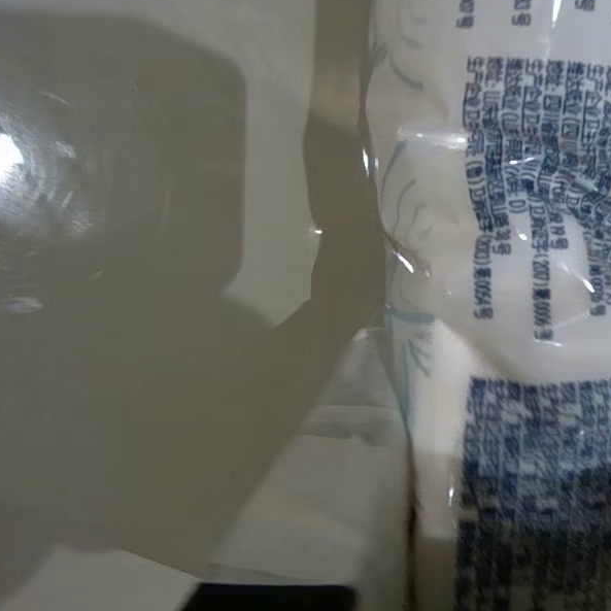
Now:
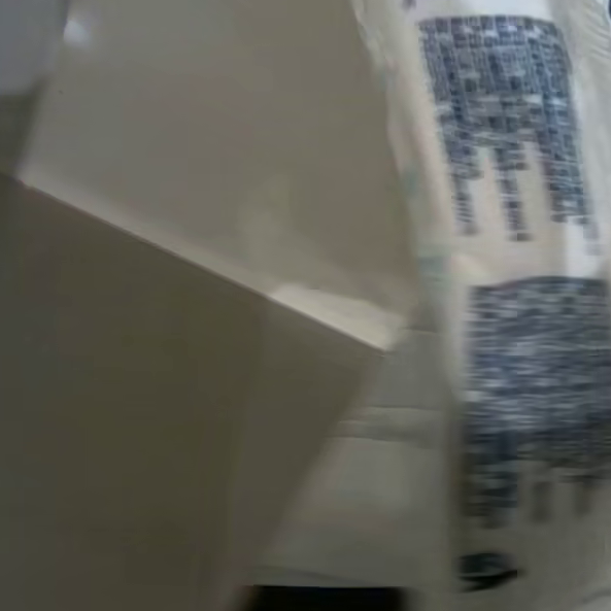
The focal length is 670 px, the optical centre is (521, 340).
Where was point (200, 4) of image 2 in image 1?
out of view
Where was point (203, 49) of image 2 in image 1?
out of view
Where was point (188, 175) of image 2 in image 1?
out of view
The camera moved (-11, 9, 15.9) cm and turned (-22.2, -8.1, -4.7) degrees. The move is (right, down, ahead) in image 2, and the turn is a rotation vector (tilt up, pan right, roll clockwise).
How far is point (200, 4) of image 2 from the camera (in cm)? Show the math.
Match in image 1: out of view, so can't triangulate
Depth by eye ≈ 21.8 cm
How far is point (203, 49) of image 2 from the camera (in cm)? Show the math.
Match in image 1: out of view, so can't triangulate
Depth by eye ≈ 22.5 cm
